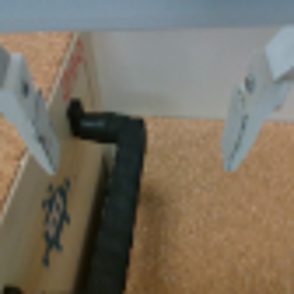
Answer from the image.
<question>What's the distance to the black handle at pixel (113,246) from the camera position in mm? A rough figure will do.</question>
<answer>286 mm</answer>
